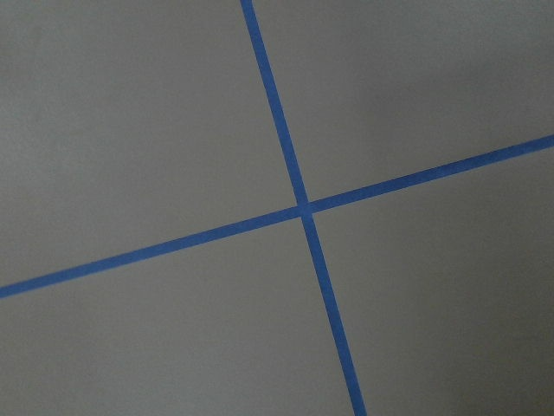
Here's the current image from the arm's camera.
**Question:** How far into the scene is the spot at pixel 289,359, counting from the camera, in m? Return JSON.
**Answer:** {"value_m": 0.342}

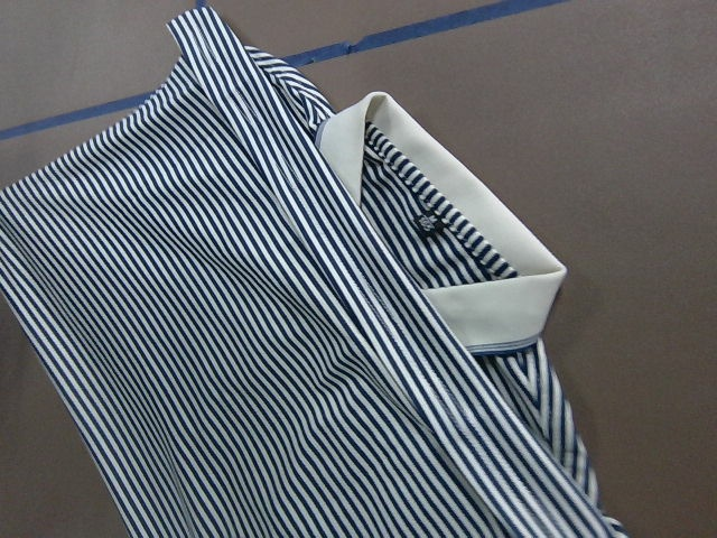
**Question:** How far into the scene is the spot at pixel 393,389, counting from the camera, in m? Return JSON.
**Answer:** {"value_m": 0.278}

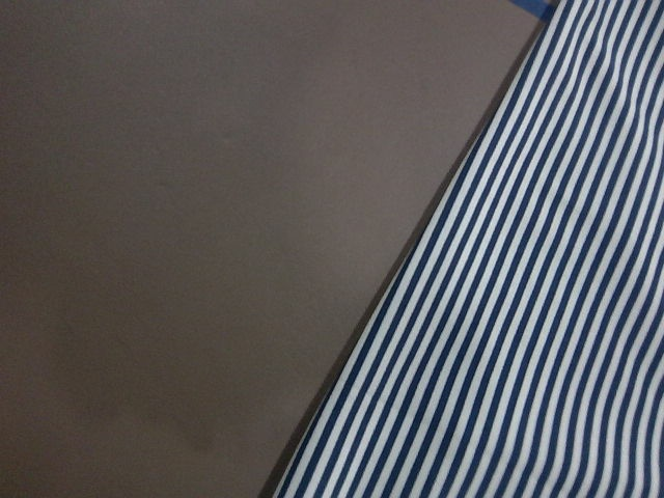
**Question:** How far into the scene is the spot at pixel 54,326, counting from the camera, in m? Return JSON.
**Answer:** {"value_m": 0.191}

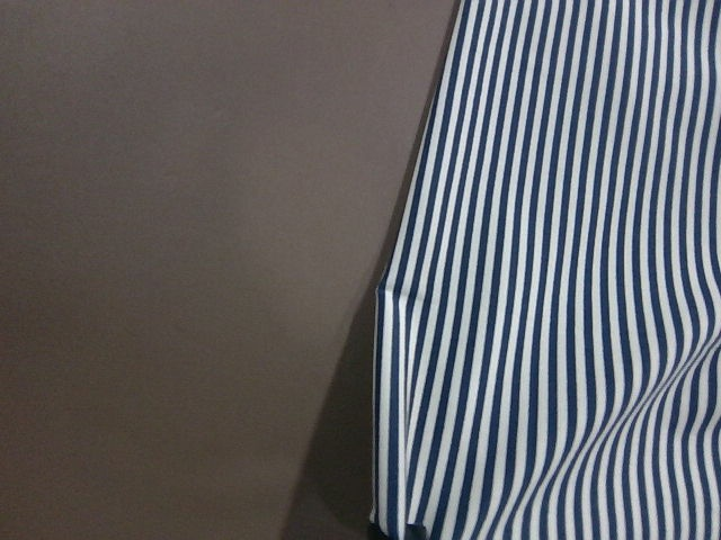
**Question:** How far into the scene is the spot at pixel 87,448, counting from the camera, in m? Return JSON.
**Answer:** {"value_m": 0.206}

